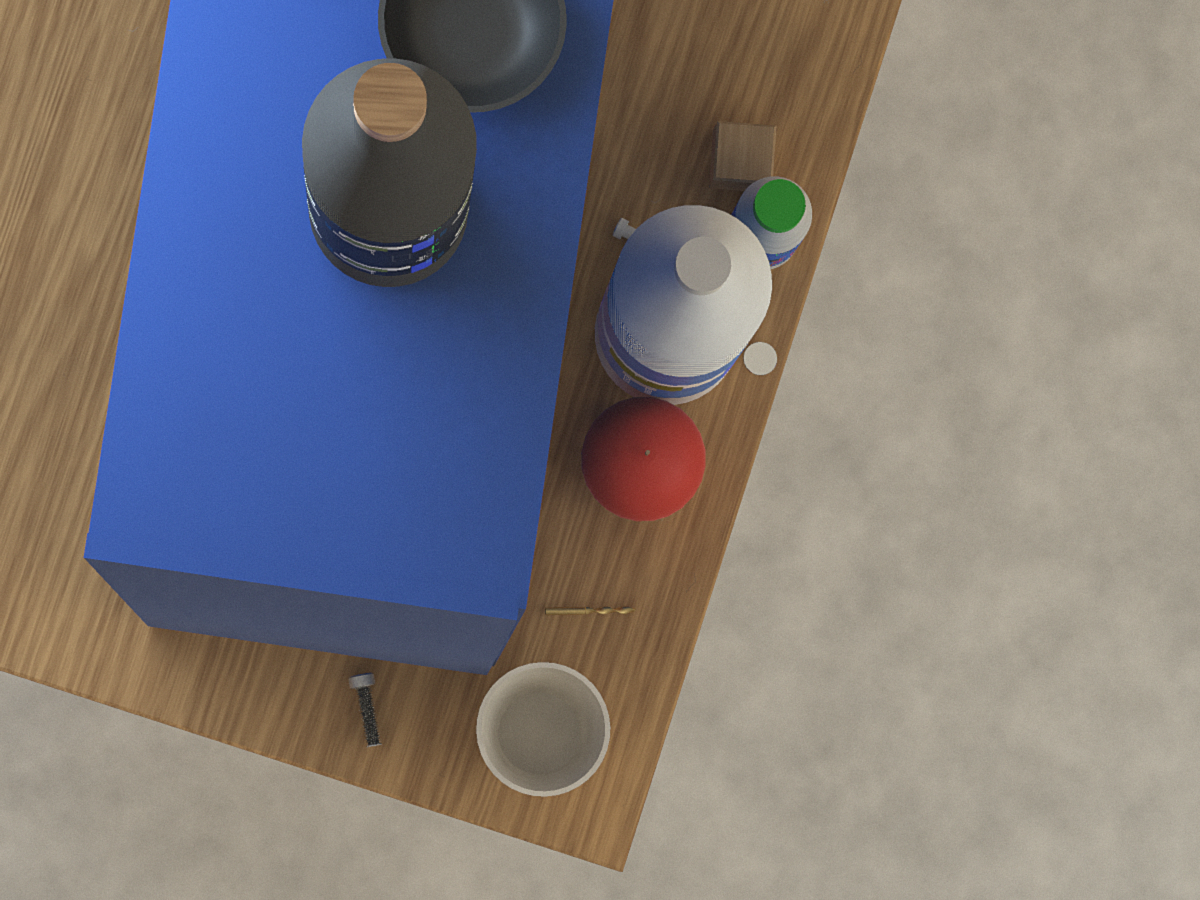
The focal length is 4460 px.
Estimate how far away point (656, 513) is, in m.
2.657
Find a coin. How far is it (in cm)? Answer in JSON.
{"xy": [760, 358], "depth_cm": 271.6}
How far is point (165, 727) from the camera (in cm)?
354.1
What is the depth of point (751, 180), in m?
2.692
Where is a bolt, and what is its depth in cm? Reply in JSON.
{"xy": [366, 705], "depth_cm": 267.5}
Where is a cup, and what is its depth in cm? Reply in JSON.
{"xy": [543, 729], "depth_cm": 268.6}
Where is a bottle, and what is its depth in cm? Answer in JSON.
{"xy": [388, 171], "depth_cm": 189.2}
